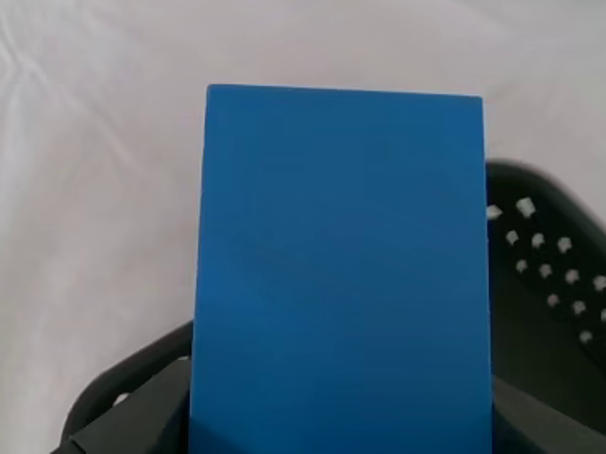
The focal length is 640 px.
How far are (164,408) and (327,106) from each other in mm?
48

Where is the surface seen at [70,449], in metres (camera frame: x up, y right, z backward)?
(-0.025, -0.026, -0.068)

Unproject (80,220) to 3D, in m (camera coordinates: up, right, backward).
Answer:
(0.003, -0.105, -0.297)

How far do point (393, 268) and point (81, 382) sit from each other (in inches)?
8.11

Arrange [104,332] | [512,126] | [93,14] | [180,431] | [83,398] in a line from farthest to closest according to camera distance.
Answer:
[93,14] > [512,126] > [104,332] > [83,398] > [180,431]

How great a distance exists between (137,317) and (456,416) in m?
0.209

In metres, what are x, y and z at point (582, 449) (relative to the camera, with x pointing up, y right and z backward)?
(-0.025, 0.031, -0.072)

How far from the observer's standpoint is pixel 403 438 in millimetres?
82

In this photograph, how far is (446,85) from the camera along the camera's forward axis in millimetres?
325

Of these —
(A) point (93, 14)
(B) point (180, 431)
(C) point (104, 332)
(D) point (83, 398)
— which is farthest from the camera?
(A) point (93, 14)

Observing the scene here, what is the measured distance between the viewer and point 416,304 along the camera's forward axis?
8.7cm

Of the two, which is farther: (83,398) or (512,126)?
(512,126)

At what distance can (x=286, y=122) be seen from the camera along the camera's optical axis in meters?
0.093

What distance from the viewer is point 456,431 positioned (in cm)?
8.2

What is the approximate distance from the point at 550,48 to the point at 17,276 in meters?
0.282

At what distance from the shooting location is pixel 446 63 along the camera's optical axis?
332mm

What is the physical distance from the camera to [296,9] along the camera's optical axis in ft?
1.178

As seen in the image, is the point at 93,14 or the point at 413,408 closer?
the point at 413,408

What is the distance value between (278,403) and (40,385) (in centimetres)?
20.8

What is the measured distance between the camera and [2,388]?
0.257 meters

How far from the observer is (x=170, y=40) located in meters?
0.353

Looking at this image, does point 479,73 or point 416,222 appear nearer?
point 416,222

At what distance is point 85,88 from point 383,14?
0.539ft
